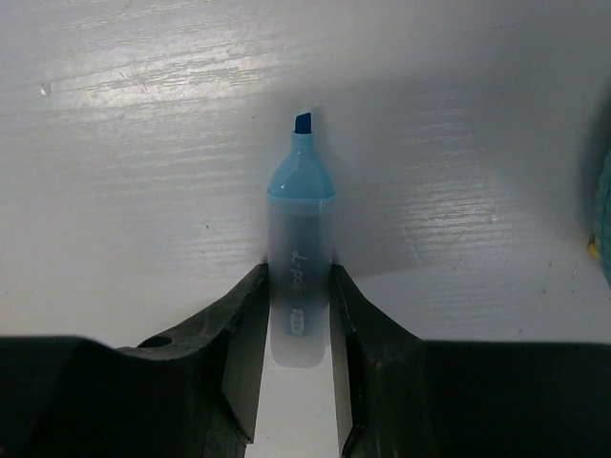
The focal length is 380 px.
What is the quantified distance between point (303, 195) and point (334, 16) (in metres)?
0.053

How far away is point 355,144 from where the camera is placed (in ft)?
0.406

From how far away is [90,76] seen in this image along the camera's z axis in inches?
4.57

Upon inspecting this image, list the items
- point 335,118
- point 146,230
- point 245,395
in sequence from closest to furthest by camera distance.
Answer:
point 245,395
point 335,118
point 146,230

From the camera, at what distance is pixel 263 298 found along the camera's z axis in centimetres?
12.8

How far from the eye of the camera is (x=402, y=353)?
4.1cm

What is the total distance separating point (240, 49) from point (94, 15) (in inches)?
1.69

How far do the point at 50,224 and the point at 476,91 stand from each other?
158mm

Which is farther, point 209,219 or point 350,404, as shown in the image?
point 209,219

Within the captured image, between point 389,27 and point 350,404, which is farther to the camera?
point 389,27

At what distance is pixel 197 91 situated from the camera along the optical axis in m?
0.117

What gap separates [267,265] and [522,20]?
113 millimetres

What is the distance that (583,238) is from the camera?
13.7cm

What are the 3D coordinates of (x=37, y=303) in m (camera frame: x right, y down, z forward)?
(-0.118, 0.033, 0.159)

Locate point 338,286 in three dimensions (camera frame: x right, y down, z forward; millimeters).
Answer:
(8, 19, 117)

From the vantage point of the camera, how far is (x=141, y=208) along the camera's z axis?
13.7 centimetres

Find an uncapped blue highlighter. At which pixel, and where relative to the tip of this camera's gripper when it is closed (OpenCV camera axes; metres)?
(301, 239), offset (0.002, -0.015, -0.021)

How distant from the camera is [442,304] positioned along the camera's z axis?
153mm
